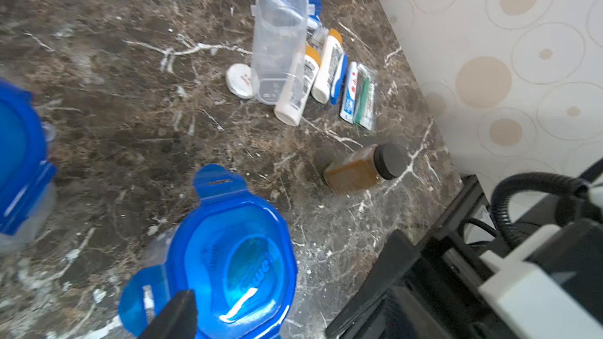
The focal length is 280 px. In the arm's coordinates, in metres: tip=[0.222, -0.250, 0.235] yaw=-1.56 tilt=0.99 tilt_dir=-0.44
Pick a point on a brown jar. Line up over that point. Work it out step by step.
Brown jar: pixel (376, 163)
Spot straight below the gripper: (211, 291)
Gap right in the image: about 0.212 m
Gap up in the image: about 0.121 m
Image right, in the arm's axes = (cos(yaw), sin(yaw)) = (cos(-1.56), sin(-1.56)) = (0.011, -1.000)
Image up, in the arm's axes = (-sin(yaw), cos(yaw)) = (1.000, 0.011)
Move = gap right * image right + gap up * image up = 0.212 * (0.011, -1.000) + 0.121 * (1.000, 0.011) = (0.123, -0.211) m
New position = tip + move = (0.222, -0.250) + (0.123, -0.211) = (0.345, -0.461) m
Distance to move = sqrt(0.123^2 + (-0.211)^2) = 0.244 m
Lined up to begin with (within 0.02 m)? 0.244 >= 0.02, so no
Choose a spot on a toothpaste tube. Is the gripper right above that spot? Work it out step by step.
Toothpaste tube: pixel (351, 80)
Spot straight below the gripper: (211, 291)
Gap right in the image: about 0.261 m
Gap up in the image: about 0.290 m
Image right, in the arm's axes = (cos(yaw), sin(yaw)) = (cos(-1.56), sin(-1.56)) = (0.011, -1.000)
Image up, in the arm's axes = (-sin(yaw), cos(yaw)) = (1.000, 0.011)
Move = gap right * image right + gap up * image up = 0.261 * (0.011, -1.000) + 0.290 * (1.000, 0.011) = (0.293, -0.258) m
New position = tip + move = (0.222, -0.250) + (0.293, -0.258) = (0.515, -0.508) m
Distance to move = sqrt(0.293^2 + (-0.258)^2) = 0.390 m
Lined up (within 0.02 m)? 0.390 >= 0.02, so no
